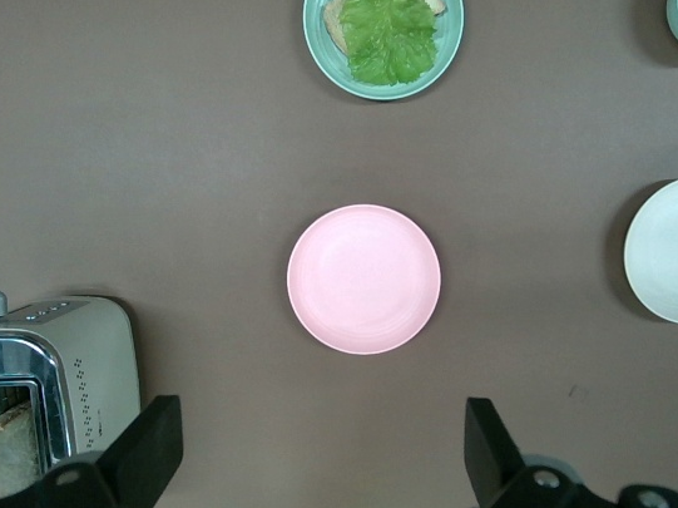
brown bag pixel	not visible
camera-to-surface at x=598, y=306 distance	665 millimeters
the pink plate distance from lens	661 millimeters
